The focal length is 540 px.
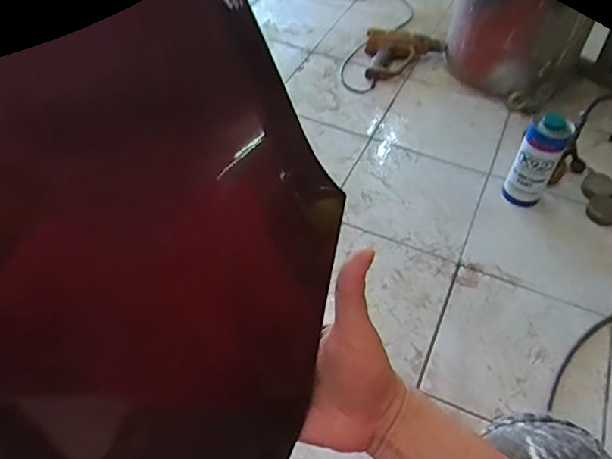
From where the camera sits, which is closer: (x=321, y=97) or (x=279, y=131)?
(x=279, y=131)

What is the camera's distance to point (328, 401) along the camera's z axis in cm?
38.8

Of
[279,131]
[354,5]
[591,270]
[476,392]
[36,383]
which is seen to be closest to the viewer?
[279,131]

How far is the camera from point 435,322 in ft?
3.25

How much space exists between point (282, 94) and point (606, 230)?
1.05 meters

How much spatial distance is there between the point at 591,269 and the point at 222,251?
0.81 metres

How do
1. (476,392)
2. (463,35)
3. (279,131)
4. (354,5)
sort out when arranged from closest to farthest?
(279,131) → (476,392) → (463,35) → (354,5)

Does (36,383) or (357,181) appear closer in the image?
(36,383)

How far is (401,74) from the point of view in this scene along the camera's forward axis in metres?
1.47

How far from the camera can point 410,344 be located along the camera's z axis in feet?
3.15

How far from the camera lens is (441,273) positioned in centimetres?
106.1

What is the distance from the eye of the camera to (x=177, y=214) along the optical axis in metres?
0.57

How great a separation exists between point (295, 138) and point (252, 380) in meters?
0.35

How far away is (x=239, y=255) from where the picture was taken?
0.57 metres

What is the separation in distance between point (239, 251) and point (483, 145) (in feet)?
2.85

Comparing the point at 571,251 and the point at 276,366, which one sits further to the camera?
the point at 571,251

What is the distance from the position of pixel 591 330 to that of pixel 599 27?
73.7 centimetres

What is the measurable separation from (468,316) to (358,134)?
21.71 inches

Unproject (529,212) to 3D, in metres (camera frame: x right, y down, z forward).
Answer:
(0.481, -0.037, 1.156)

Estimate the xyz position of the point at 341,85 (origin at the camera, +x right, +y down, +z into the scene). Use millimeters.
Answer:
(97, -390, 1452)

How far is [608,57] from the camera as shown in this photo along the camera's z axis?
137.7cm

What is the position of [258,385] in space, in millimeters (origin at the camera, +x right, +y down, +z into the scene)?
(-53, 175, 604)

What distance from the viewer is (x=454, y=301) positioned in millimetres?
1012
